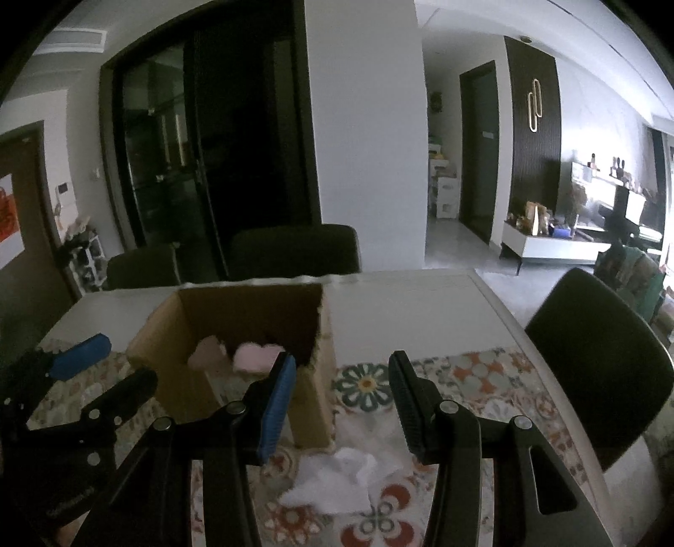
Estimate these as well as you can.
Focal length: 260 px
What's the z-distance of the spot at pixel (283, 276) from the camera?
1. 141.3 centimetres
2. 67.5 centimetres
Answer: 2.
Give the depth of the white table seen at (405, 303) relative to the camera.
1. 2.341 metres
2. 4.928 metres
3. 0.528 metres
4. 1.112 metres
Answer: 3.
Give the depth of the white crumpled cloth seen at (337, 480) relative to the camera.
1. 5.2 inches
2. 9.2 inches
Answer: 2.
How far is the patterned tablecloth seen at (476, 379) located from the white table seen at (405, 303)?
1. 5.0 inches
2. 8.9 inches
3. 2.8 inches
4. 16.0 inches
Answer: 2.
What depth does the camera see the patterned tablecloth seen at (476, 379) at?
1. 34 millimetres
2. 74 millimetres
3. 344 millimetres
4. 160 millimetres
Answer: 3.
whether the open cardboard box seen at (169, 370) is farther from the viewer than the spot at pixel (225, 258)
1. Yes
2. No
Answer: 2.
